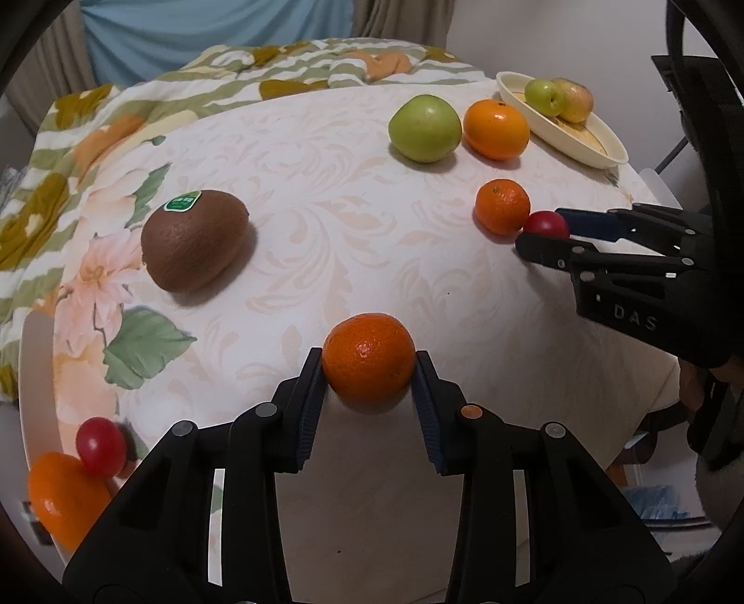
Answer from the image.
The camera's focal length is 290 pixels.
When the dimpled orange mandarin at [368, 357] is the comparison point, does the bowl at [593, 143] sit closer to the camera or farther from it? farther
Is the dimpled orange mandarin narrow enough for a parallel gripper with a 2 cm stroke? Write 1 for yes and 0 for no. 0
Hey, the place where the kiwi at [192, 239] is: how would the dimpled orange mandarin at [368, 357] have to move to get there, in the camera's left/right, up/down and forward/back? (in centimeters) Use signs: + is right and up and forward. (-8.2, 4.6, 1.8)
Please say whether the green apple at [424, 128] appears left or right of the kiwi in the photo. right
To get the bowl at [593, 143] onto the kiwi, is the required image direction down or up? down
Horizontally in the photo, is the path from the bowl at [593, 143] to the kiwi to the right or to the left? left
i need to know: does the green apple go farther from the camera or closer to the camera when it's moved to the kiwi? closer
For moving the dimpled orange mandarin to the green apple, state the direction in the image: up or down. up
